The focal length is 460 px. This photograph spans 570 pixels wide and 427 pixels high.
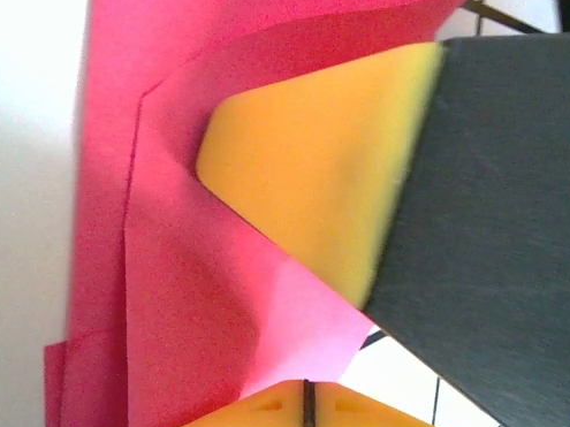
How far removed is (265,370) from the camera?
10.3cm

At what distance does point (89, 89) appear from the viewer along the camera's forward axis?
7.0 cm

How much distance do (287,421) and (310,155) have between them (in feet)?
0.140

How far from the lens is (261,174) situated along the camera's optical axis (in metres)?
0.068

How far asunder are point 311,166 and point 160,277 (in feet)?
0.120

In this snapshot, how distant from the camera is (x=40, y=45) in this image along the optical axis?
0.065m

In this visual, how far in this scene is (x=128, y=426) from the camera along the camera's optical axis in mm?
82

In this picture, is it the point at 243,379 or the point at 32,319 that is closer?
the point at 32,319

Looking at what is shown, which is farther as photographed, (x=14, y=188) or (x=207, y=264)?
(x=207, y=264)

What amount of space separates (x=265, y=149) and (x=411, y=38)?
7.3 cm

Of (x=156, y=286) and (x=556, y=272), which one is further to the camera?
(x=156, y=286)

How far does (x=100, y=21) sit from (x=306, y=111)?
0.034 metres

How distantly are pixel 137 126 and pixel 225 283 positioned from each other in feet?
0.112

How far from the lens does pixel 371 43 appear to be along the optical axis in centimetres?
11.4

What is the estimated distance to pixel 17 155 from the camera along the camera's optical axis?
0.065 metres

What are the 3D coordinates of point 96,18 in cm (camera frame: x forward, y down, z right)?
(6.9, -2.8, -2.8)

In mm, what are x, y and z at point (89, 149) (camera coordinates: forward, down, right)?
(71, -10, -30)

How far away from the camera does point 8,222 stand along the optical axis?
0.213ft

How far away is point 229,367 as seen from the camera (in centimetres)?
9.5

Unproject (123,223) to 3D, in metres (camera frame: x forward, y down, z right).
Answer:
(0.076, 0.002, -0.026)
